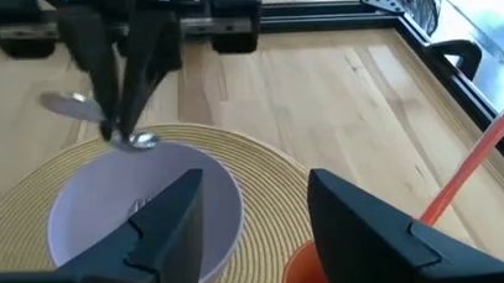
Question: Would pulling the red straw at (502,125) to the right bring it closer to the centre of the photo?
Answer: No.

Question: To get farther from the red straw at (502,125), which way should the gripper slide sideways in the camera's view, right or left?
Answer: Left.

